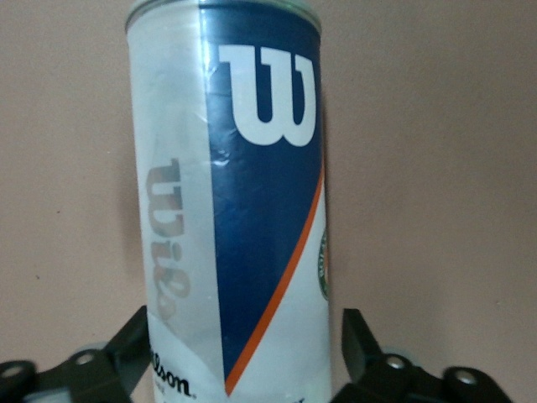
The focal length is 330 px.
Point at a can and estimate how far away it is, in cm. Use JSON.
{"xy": [226, 71], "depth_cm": 9.7}
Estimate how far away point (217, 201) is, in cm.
10.0
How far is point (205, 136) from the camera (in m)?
0.10
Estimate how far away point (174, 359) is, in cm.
10.8
